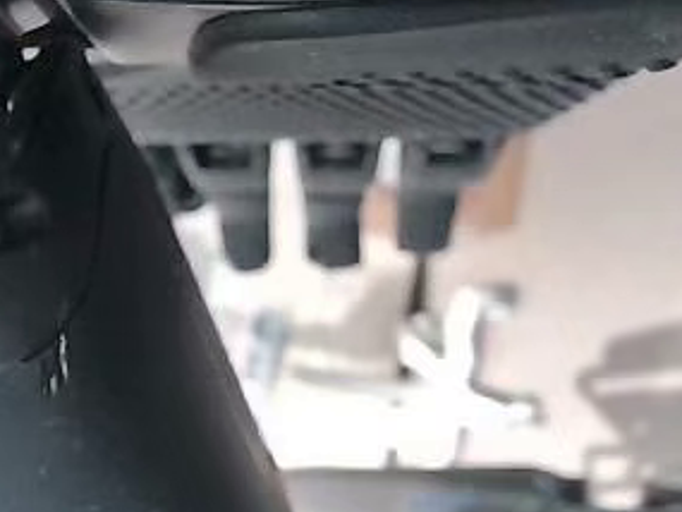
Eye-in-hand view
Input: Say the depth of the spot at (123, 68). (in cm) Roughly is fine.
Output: 8
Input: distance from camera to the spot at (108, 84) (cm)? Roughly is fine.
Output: 8
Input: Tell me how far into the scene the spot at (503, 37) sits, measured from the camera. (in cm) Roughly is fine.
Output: 7
